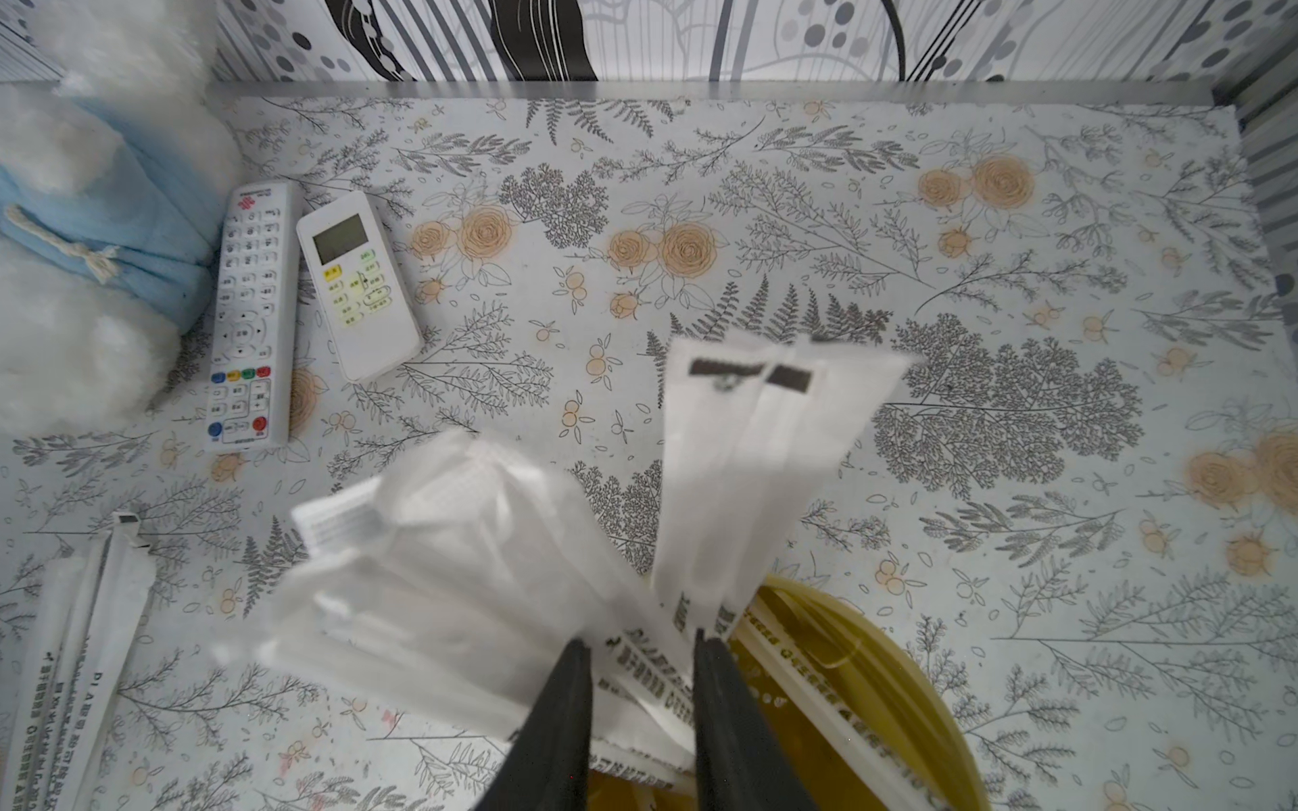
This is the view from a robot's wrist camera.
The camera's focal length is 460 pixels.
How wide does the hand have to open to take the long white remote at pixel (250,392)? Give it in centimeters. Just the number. 5.0
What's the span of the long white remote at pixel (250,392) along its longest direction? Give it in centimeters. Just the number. 17.8
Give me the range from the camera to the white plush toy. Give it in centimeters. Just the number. 23.6
